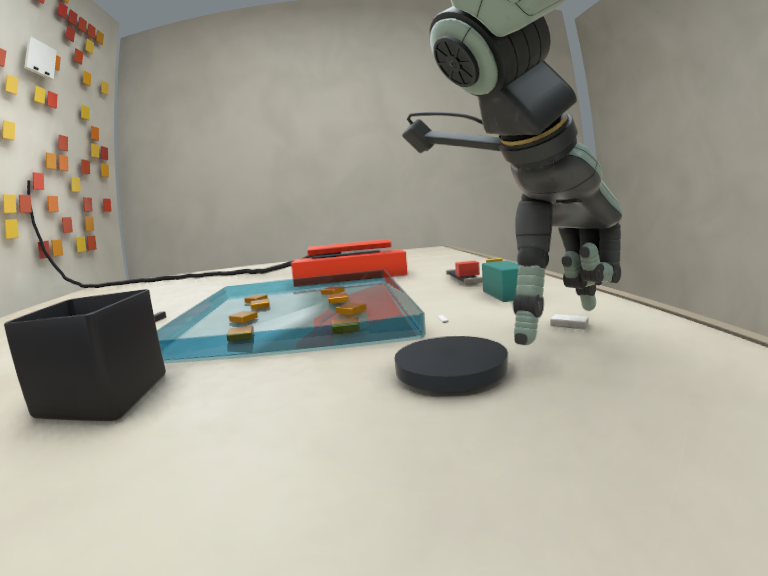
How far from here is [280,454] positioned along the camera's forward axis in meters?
0.23

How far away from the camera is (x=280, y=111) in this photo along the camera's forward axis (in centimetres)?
230.5

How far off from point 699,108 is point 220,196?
2936 mm

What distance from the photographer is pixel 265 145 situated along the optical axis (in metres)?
2.33

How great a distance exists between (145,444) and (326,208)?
7.532 ft

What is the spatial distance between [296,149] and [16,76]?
66.91 inches

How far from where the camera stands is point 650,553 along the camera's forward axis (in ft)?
0.38

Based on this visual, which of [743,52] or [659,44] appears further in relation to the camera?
[659,44]

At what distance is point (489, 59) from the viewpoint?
219 millimetres

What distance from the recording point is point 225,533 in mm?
160

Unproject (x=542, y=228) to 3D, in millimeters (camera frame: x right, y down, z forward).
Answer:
(137, -52, 325)

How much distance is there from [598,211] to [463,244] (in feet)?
7.55

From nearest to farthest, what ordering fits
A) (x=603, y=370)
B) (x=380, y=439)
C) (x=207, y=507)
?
(x=207, y=507) → (x=380, y=439) → (x=603, y=370)

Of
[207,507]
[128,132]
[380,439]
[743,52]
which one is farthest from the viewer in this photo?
[128,132]

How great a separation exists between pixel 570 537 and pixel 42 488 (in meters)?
0.31

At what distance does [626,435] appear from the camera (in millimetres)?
207

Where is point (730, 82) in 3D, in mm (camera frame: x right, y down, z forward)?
(1779, -1055, 1302)

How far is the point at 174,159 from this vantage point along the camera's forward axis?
7.452ft

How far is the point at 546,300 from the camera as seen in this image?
0.57m

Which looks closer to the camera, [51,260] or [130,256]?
[51,260]

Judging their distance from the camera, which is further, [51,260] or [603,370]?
[51,260]

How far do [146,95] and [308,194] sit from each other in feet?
4.52

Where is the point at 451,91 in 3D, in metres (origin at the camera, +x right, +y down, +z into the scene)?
(0.447, -1.301, 2.400)
